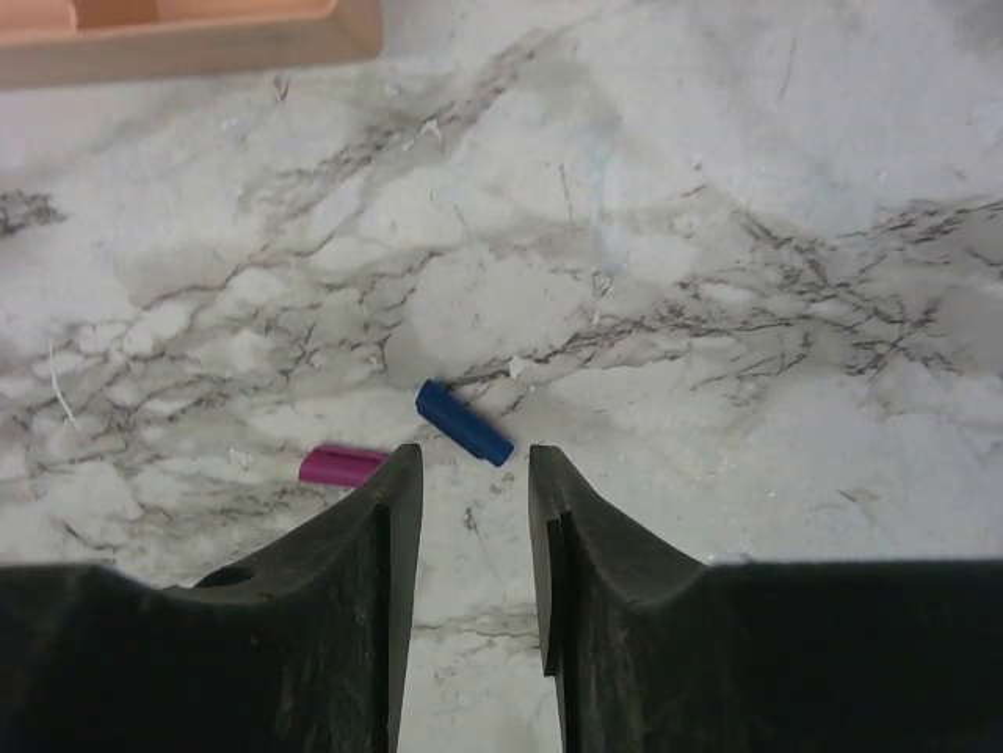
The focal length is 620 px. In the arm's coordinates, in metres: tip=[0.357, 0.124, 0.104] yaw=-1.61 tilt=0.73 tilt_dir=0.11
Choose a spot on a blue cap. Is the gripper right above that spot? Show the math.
Blue cap: pixel (441, 408)
Going straight down, the gripper lands at: (513, 390)
Offset right in the picture ≈ -0.027 m
Offset up in the picture ≈ -0.006 m
Picture right, in the arm's axes = (cos(yaw), sin(yaw)) = (cos(-1.61), sin(-1.61)) = (-0.039, -0.999)
Picture up, in the arm's axes = (-sin(yaw), cos(yaw)) = (0.999, -0.039)
Move = offset right · picture right + offset up · picture up = -0.027 · (-0.039, -0.999) + (-0.006) · (0.999, -0.039) = (-0.005, 0.027) m
Target = tip + move = (0.357, 0.124) + (-0.005, 0.027) = (0.352, 0.151) m
Distance to move = √((-0.005)² + 0.027²) = 0.027 m
Lined up (within 0.02 m)? 0.027 ≥ 0.02, so no
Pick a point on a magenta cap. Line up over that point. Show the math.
Magenta cap: pixel (333, 463)
Going straight down, the gripper lands at: (513, 390)
Offset right in the picture ≈ -0.071 m
Offset up in the picture ≈ -0.029 m
Picture right, in the arm's axes = (cos(yaw), sin(yaw)) = (cos(-1.61), sin(-1.61)) = (-0.039, -0.999)
Picture up, in the arm's axes = (-sin(yaw), cos(yaw)) = (0.999, -0.039)
Move = offset right · picture right + offset up · picture up = -0.071 · (-0.039, -0.999) + (-0.029) · (0.999, -0.039) = (-0.026, 0.072) m
Target = tip + move = (0.357, 0.124) + (-0.026, 0.072) = (0.331, 0.196) m
Distance to move = √((-0.026)² + 0.072²) = 0.077 m
Lined up before moving (within 0.02 m)? 0.077 ≥ 0.02, so no
